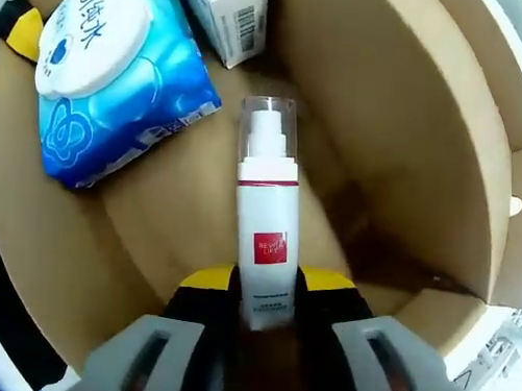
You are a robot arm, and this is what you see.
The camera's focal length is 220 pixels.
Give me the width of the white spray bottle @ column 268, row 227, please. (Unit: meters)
0.029 m
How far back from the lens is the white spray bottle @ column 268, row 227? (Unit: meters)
0.097 m
